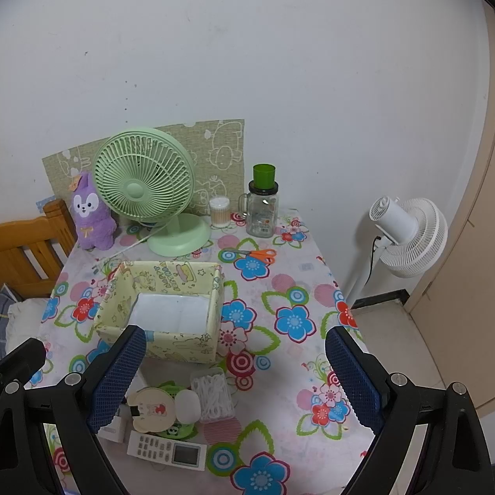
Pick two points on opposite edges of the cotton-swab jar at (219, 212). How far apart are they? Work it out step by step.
Real span ≈ 8.5 cm
Endpoints: (219, 196), (220, 227)
Apparent span = √((220 − 219)² + (227 − 196)²) = 31 px
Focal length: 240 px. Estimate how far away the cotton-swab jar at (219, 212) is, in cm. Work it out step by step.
Distance = focal length × real span / apparent span = 240 × 8.5 / 31 = 65.8 cm
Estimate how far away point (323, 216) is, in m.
0.795
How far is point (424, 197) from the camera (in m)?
0.775
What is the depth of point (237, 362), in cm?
39.3
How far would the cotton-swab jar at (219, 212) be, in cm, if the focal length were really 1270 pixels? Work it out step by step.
Distance = focal length × real span / apparent span = 1270 × 8.5 / 31 = 348.2 cm
